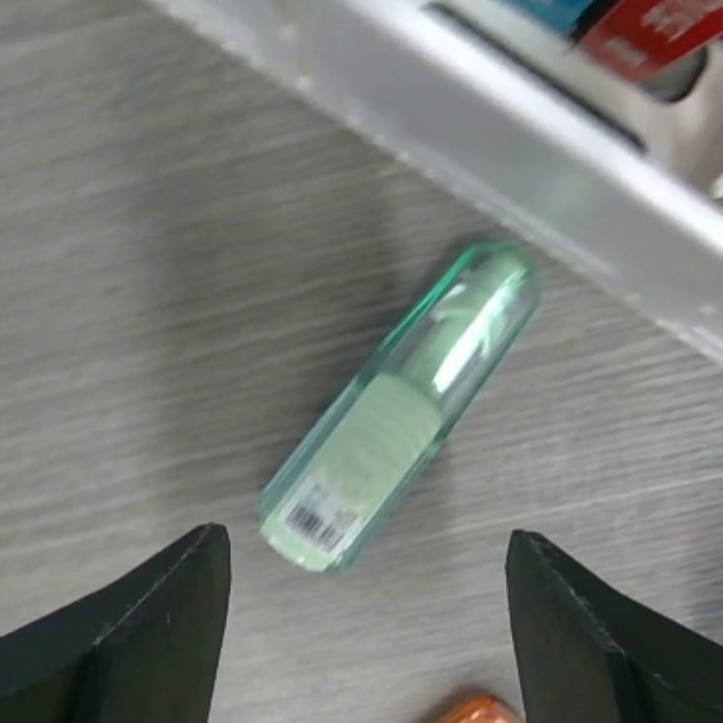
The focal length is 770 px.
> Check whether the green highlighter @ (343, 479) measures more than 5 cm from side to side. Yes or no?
no
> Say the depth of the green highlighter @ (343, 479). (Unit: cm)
17.3 cm
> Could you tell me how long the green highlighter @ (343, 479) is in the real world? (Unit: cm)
8.6 cm
